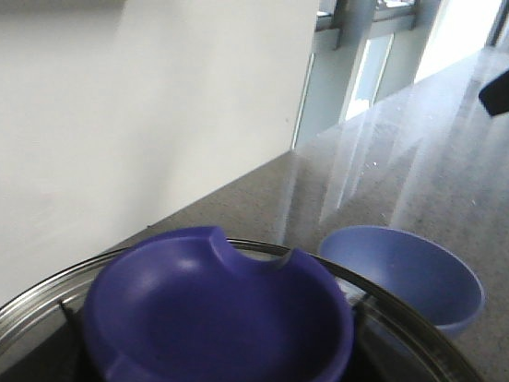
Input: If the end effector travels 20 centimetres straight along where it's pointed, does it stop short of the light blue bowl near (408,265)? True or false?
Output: True.
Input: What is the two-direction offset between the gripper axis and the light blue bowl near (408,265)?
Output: The gripper should go 21.2 centimetres to the right and 16.5 centimetres down.
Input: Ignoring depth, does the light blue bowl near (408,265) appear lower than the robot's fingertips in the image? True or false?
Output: False.
